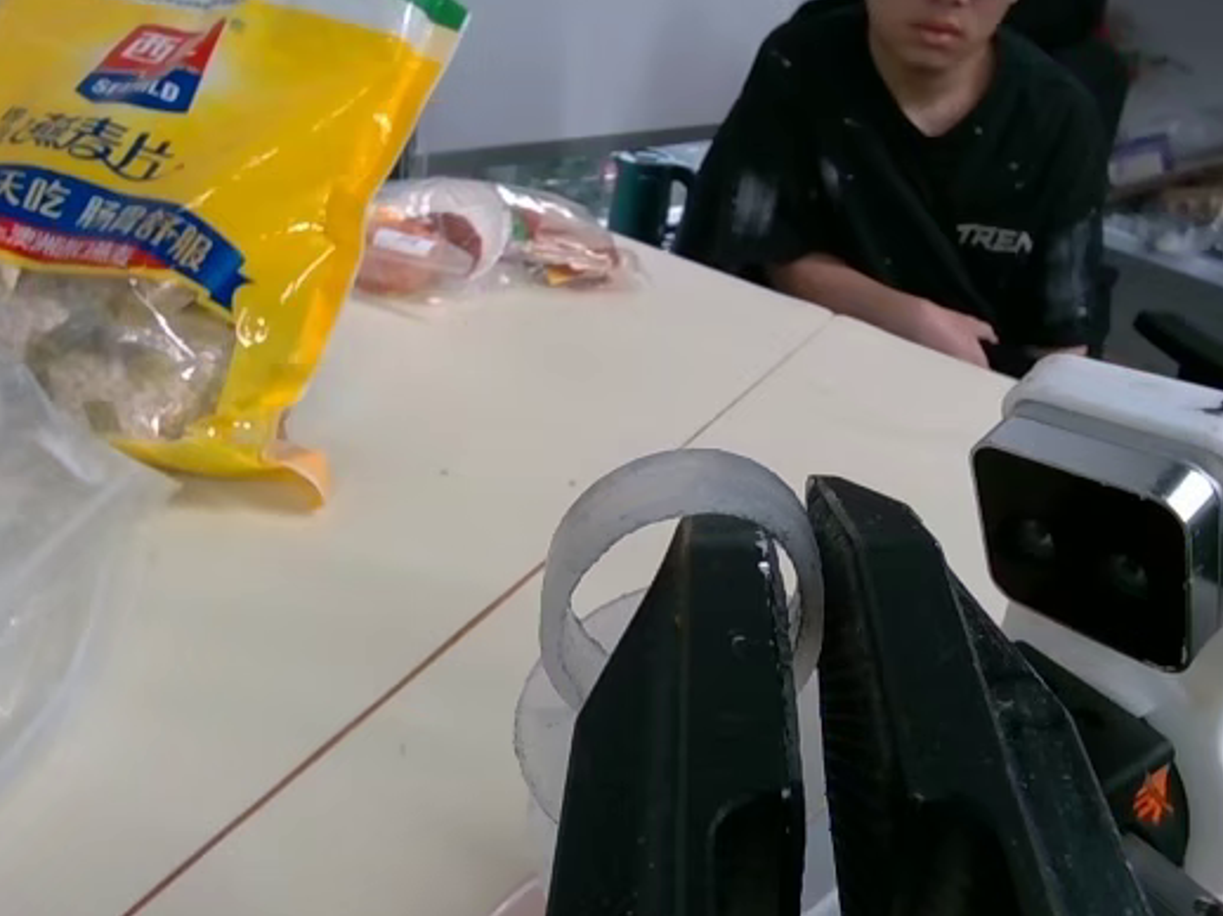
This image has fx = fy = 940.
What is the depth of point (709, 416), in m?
0.573
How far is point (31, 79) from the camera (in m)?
0.412
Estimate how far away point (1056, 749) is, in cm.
6.5
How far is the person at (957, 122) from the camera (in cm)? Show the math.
Real size ≈ 41.0 cm
Opposite edges: (725, 118), (1103, 125)
Size in the image = √((1103 − 725)² + (125 − 118)²) = 378 px
Distance = focal length × real size / size in the image = 940 × 41.0 / 378 = 102.0 cm
